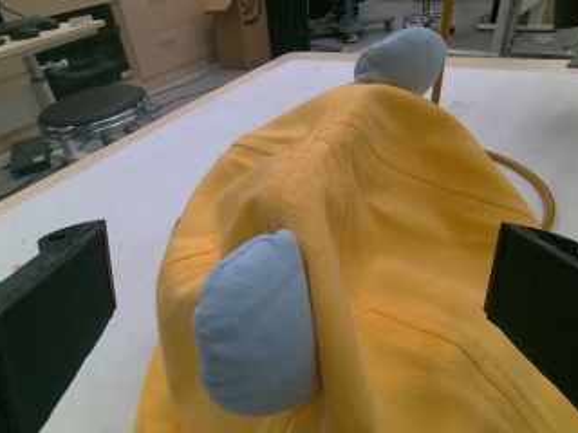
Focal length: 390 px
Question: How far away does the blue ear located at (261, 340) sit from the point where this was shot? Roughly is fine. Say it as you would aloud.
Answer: Three inches

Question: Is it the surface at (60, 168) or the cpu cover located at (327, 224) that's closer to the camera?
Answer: Can't see any cpu cover

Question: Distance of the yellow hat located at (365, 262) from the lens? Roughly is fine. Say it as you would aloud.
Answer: Five inches

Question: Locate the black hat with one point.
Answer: Not visible

